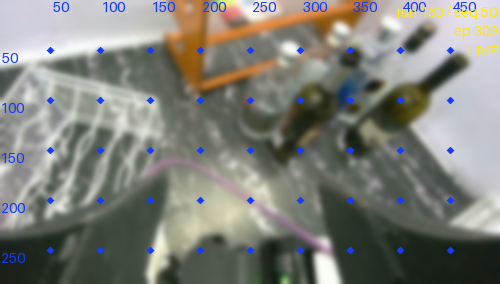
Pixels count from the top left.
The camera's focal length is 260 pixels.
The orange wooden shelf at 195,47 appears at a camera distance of 49.7 cm.
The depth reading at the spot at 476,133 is 63.0 cm.
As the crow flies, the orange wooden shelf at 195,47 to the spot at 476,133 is 70.8 cm.
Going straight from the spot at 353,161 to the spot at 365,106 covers 13.3 cm.
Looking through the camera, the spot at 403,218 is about 7.8 cm away.
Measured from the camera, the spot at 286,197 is 54.4 cm away.
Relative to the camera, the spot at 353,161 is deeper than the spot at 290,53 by 21.9 cm.
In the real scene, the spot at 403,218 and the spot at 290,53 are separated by 36.7 cm, point to point.
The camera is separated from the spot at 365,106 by 60.4 cm.
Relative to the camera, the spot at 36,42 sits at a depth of 55.1 cm.
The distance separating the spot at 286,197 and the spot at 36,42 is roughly 63.9 cm.
